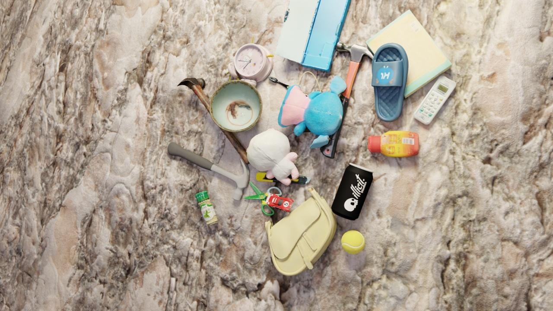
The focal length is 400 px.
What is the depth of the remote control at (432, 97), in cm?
107.1
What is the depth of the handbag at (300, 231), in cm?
114.7
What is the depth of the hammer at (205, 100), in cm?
123.8
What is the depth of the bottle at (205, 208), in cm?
127.0
